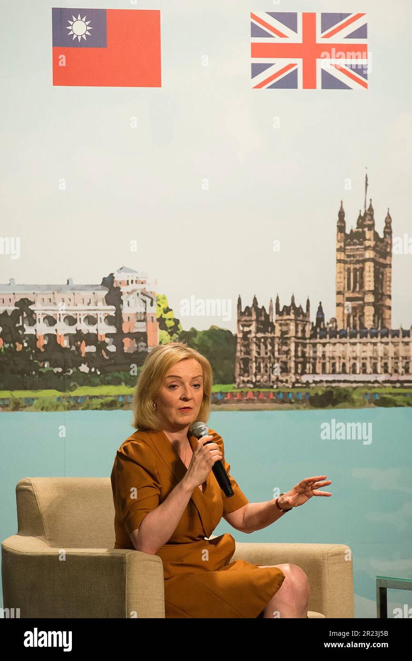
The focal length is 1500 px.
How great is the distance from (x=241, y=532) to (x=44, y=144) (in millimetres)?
2092

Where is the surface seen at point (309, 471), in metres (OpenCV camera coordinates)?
(0.50, 0.69, 7.27)

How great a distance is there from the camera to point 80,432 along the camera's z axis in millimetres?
7195

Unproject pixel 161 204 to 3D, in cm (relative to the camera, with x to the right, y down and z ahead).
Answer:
(-22, -61, 723)

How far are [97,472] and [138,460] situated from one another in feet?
9.00

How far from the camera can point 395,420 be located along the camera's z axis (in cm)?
739

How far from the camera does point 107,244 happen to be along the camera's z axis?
283 inches

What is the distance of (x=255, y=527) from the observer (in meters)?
4.92

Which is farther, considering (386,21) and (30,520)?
(386,21)

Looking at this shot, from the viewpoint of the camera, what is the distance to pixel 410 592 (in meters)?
7.25

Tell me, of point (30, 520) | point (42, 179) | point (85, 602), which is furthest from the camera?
point (42, 179)

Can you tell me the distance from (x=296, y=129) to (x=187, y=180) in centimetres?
59

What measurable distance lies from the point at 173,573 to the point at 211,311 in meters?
2.95

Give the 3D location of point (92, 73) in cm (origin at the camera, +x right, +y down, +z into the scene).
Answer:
(-55, -124, 721)

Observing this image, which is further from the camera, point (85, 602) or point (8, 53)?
point (8, 53)

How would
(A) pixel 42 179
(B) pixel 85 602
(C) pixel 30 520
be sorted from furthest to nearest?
(A) pixel 42 179, (C) pixel 30 520, (B) pixel 85 602

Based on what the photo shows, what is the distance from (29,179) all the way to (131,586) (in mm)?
3380

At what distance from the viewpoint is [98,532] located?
17.9 ft

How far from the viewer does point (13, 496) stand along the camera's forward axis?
282 inches

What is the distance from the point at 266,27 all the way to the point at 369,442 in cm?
208

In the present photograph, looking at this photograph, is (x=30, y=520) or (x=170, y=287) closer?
(x=30, y=520)

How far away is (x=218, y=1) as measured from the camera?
725cm
